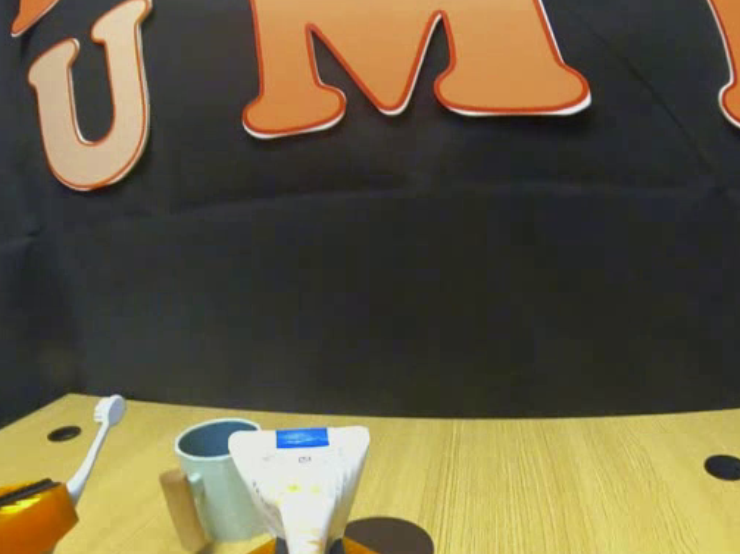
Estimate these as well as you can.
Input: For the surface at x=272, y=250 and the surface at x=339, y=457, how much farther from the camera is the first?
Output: ~0.353 m
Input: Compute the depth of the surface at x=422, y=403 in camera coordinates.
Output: ~0.500 m
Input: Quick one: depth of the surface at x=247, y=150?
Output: ~0.477 m
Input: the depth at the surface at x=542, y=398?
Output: ~0.466 m
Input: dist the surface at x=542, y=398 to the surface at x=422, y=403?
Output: ~0.132 m
